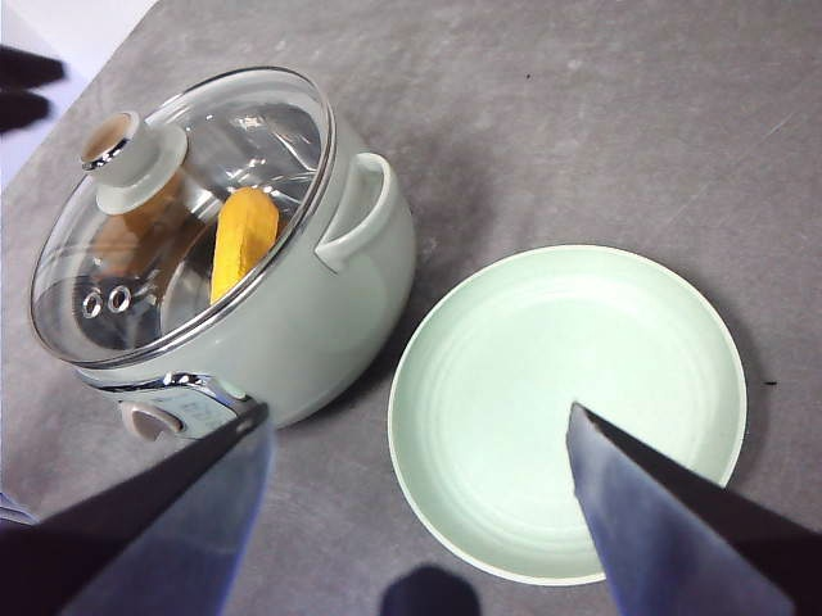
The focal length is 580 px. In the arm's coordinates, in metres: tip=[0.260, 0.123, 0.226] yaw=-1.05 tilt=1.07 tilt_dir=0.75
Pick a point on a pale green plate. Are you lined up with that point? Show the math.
Pale green plate: pixel (558, 326)
Going straight down, the gripper lands at: (566, 591)
Offset right in the image ≈ 0.016 m
Offset up in the image ≈ 0.154 m
Image right, in the arm's axes = (cos(yaw), sin(yaw)) = (cos(-1.05), sin(-1.05)) = (0.498, -0.867)
Image up, in the arm's axes = (-sin(yaw), cos(yaw)) = (0.867, 0.498)
Move = offset right · image right + offset up · image up = 0.016 · (0.498, -0.867) + 0.154 · (0.867, 0.498) = (0.141, 0.063) m
Goal = tip + move = (0.260, 0.123) + (0.141, 0.063) = (0.401, 0.186) m
Distance to move = √(0.141² + 0.063²) = 0.154 m
Lined up (within 0.02 m)? 0.154 ≥ 0.02, so no
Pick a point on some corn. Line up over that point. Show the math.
Corn: pixel (249, 217)
Going straight down, the gripper lands at: (566, 591)
Offset right in the image ≈ -0.190 m
Offset up in the image ≈ 0.256 m
Image right, in the arm's axes = (cos(yaw), sin(yaw)) = (cos(-1.05), sin(-1.05)) = (0.498, -0.867)
Image up, in the arm's axes = (-sin(yaw), cos(yaw)) = (0.867, 0.498)
Move = offset right · image right + offset up · image up = -0.190 · (0.498, -0.867) + 0.256 · (0.867, 0.498) = (0.127, 0.292) m
Goal = tip + move = (0.260, 0.123) + (0.127, 0.292) = (0.387, 0.415) m
Distance to move = √(0.127² + 0.292²) = 0.318 m
Lined up before moving (within 0.02 m)? 0.318 ≥ 0.02, so no
